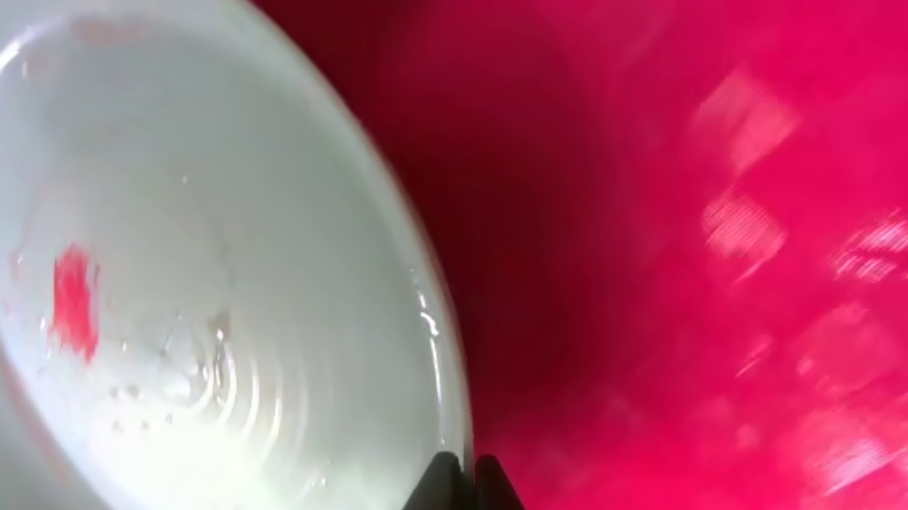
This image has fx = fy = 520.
[request] how far up or down should you move the gripper, in its own frame, to line up on the tray at <726, 242>? Answer in centimetres. No need to be exact.
[reply] In the end effector's frame, the tray at <726, 242>'s up/down displacement from the approach line is 4 centimetres up.
[request] Lateral offset direction of the tray at <726, 242> relative to the TCP: left or right?
[reply] The lateral correction needed for the tray at <726, 242> is to the right.
